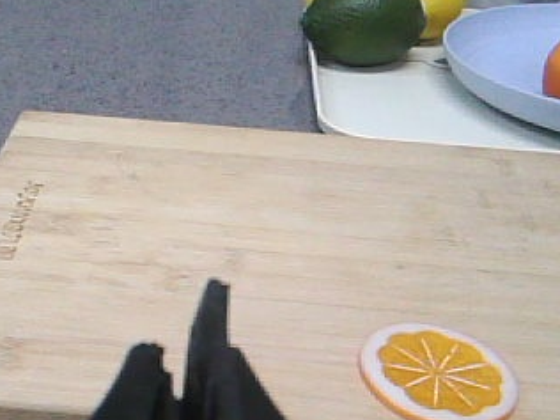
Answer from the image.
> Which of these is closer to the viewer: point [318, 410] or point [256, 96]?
point [318, 410]
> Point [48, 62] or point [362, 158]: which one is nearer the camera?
point [362, 158]
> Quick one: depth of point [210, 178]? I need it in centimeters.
approximately 46 cm
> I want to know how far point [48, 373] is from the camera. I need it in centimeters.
approximately 32 cm
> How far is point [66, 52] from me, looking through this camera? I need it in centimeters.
approximately 63 cm
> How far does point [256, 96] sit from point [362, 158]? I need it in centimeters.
approximately 13 cm
